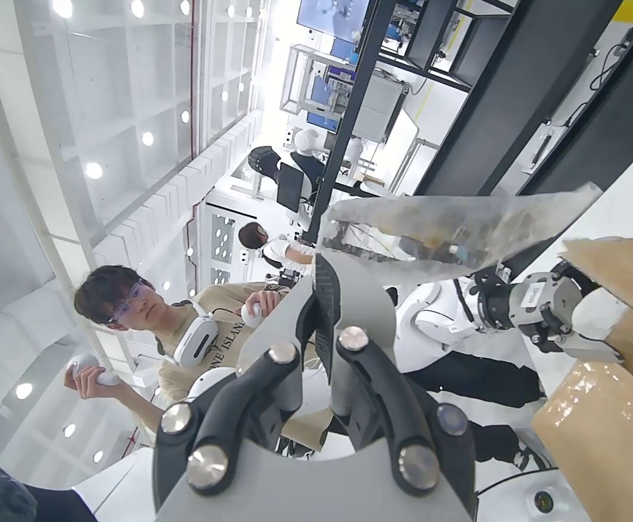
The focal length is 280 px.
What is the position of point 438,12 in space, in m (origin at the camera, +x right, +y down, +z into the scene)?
(0.553, -1.130, 1.173)

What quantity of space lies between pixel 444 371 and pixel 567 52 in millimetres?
778

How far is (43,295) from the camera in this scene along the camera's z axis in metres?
3.40

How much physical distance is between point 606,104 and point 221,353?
1243 mm

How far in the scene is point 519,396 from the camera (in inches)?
29.26

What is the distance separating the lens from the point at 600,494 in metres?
0.21

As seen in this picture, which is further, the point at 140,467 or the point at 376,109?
the point at 376,109

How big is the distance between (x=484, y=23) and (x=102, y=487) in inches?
85.06

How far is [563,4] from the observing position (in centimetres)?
44.6

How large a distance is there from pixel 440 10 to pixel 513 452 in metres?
1.72

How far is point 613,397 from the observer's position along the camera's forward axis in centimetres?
22.8

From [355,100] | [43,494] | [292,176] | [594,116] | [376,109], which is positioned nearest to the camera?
[43,494]

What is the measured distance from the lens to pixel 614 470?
0.21 meters

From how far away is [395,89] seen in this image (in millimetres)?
3018

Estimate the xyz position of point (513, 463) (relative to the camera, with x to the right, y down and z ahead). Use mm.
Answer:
(569, 589, 772)

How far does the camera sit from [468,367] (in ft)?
2.60

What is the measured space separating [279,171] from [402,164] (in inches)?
24.85

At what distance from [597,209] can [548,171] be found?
42.8 centimetres

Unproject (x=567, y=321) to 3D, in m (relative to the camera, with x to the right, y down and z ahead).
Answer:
(0.260, 0.063, 0.274)

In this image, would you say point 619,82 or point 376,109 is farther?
point 376,109

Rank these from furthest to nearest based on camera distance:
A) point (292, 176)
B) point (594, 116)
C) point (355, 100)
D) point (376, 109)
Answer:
point (376, 109), point (292, 176), point (594, 116), point (355, 100)

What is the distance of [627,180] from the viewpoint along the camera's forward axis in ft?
1.27

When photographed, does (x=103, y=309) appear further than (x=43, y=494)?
Yes
